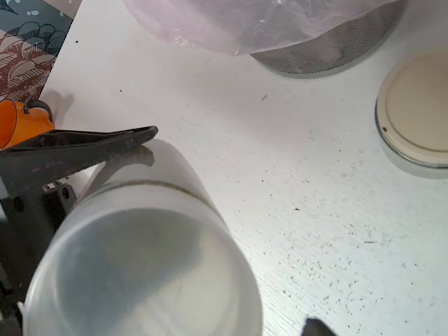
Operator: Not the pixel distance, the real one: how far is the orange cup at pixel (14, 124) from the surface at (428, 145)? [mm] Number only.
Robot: 587
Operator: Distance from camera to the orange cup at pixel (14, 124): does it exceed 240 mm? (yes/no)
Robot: yes
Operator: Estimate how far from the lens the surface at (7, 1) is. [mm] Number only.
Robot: 562
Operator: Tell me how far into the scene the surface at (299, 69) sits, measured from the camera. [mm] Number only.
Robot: 398
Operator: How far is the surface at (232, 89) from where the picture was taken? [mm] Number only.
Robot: 470
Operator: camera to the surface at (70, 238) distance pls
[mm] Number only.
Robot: 86
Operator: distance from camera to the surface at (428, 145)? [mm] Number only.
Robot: 277
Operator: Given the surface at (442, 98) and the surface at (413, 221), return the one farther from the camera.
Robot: surface at (413, 221)
